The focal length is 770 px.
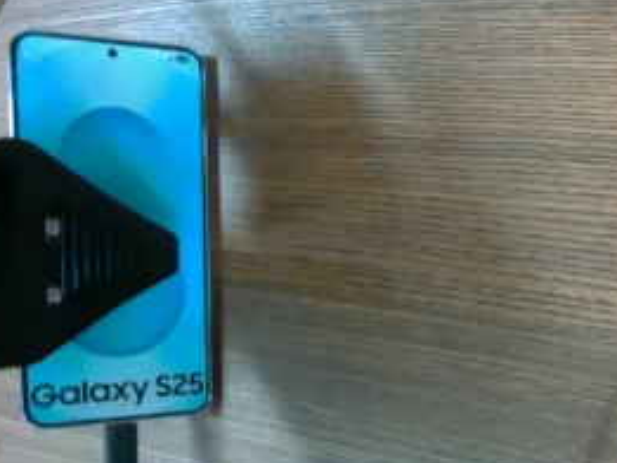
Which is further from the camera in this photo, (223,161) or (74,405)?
(223,161)

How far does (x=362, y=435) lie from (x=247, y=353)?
5.9 cm

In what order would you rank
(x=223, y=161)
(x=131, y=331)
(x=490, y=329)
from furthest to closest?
(x=223, y=161)
(x=131, y=331)
(x=490, y=329)

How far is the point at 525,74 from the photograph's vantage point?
255mm

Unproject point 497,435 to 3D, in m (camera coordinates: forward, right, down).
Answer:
(0.257, 0.066, 0.071)

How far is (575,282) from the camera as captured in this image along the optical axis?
0.803ft

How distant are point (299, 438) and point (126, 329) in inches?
3.05

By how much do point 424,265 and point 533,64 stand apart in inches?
3.08

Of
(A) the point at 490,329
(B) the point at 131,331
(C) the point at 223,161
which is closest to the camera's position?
(A) the point at 490,329

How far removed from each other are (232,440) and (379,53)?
16.3 cm

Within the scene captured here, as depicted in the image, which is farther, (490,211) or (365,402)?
(365,402)

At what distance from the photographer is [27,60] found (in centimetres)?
27.0

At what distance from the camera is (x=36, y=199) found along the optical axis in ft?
0.782

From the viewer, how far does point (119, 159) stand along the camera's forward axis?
11.11 inches

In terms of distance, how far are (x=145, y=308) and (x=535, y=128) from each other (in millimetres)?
152

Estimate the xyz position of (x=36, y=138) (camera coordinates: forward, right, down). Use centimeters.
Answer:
(27.4, -8.9, -3.0)

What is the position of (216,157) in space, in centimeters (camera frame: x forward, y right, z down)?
(31.8, -3.5, -2.9)

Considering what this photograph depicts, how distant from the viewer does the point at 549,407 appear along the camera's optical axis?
0.248 meters

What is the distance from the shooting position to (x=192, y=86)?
0.972 ft

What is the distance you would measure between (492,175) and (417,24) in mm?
61

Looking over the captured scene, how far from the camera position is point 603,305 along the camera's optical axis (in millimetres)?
240

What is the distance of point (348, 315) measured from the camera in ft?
0.944

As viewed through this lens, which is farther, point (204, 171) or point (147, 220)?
point (204, 171)
